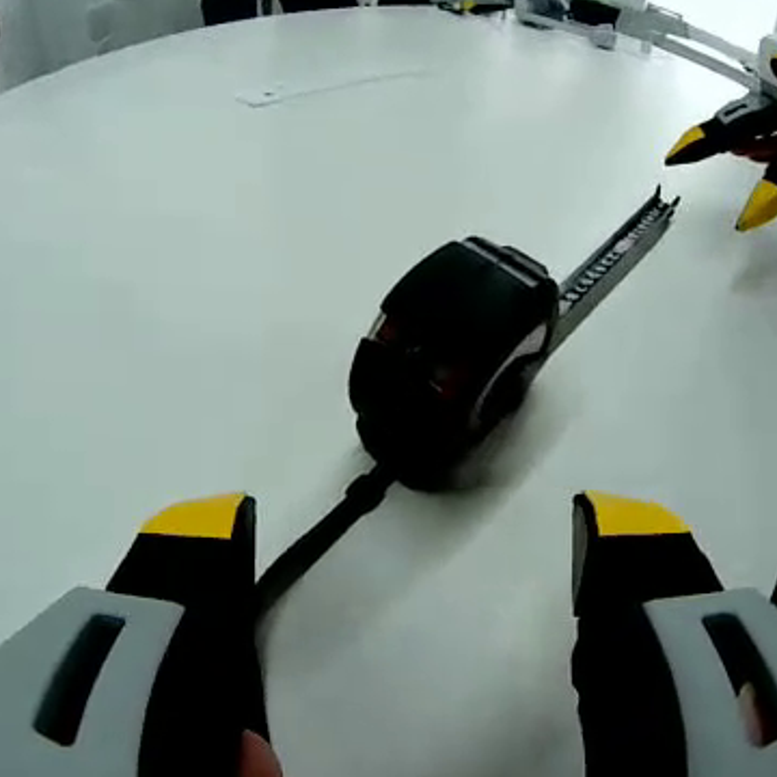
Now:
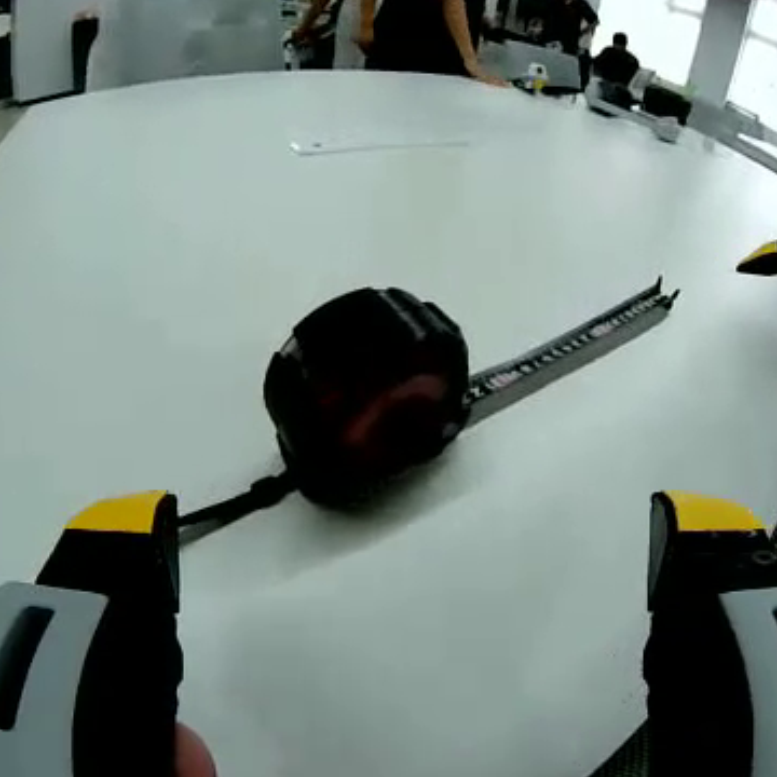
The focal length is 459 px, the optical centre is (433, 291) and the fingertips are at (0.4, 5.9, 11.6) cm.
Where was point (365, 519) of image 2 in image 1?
[469, 497]
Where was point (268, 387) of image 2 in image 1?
[354, 375]
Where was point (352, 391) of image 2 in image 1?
[472, 363]
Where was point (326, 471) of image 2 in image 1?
[431, 455]
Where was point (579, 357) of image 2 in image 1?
[613, 275]
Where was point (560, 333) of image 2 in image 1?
[588, 255]
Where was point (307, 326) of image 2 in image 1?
[396, 299]
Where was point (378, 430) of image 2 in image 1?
[490, 398]
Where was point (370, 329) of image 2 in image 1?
[473, 289]
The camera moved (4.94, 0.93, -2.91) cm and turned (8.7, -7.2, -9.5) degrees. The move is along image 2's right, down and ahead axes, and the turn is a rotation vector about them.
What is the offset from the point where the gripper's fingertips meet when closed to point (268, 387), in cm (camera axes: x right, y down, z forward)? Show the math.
Same point in image 1: (354, 375)
Lens distortion: small
Corrected for the turn = (354, 375) rotated by (-8.7, 7.2, 9.5) degrees = (392, 437)
Parallax in x = 392 - 268 = 124 px
Pixels from centre = 392 - 433 = -41 px
Depth = (focal length * move right - pixels from centre * move ahead) / parallax = (459 * 4.94 - (-41) * (-2.91)) / 124 = (2267.46 - 119.31) / 124 = 2148.15 / 124 = 17.3 cm
Right of the camera ≈ -6.6 cm
Down from the camera ≈ 3.9 cm
Offset = (right, down, depth) - fingertips = (-6.6, 3.9, 17.3) - (0.4, 5.9, 11.6) = (-7.0, -2.0, 5.7) cm
Would closing now pinch that exact spot? no
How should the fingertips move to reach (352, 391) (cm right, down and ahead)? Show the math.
Same point in image 1: (472, 363)
Lens distortion: small
Corrected for the turn = (472, 363) rotated by (-8.7, 7.2, 9.5) degrees = (514, 449)
Parallax in x = 514 - 352 = 162 px
Pixels from centre = 514 - 433 = 81 px
Depth = (focal length * move right - pixels from centre * move ahead) / parallax = (459 * 4.94 - 81 * (-2.91)) / 162 = (2267.46 - (-235.71)) / 162 = 2503.17 / 162 = 15.5 cm
Right of the camera = (x - centre x) * depth / focal length = (352 - 433) * 15.5 / 459 = -2.7 cm
Down from the camera = (y - centre y) * depth / focal length = (391 - 291) * 15.5 / 459 = 3.4 cm
Offset = (right, down, depth) - fingertips = (-2.7, 3.4, 15.5) - (0.4, 5.9, 11.6) = (-3.1, -2.5, 3.9) cm
Would closing now pinch that exact spot? no
